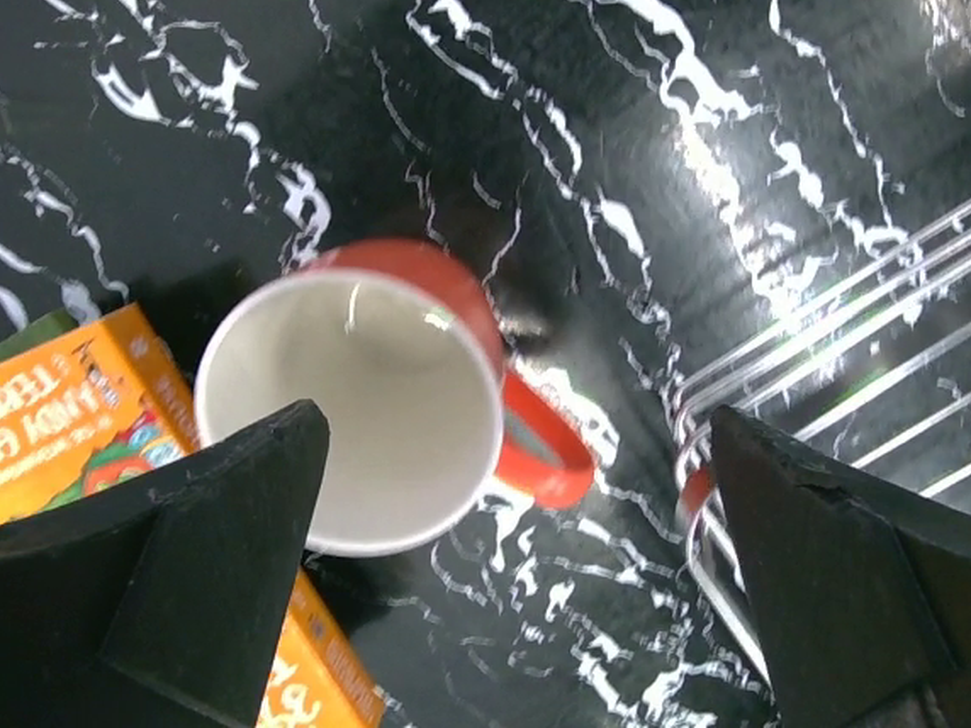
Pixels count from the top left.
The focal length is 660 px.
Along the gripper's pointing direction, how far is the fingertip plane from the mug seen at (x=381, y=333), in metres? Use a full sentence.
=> The fingertips would draw even with the mug seen at (x=381, y=333) after a forward move of 0.09 m.
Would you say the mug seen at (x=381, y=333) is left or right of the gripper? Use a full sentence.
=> Horizontally, the mug seen at (x=381, y=333) is offset from the gripper to the left.
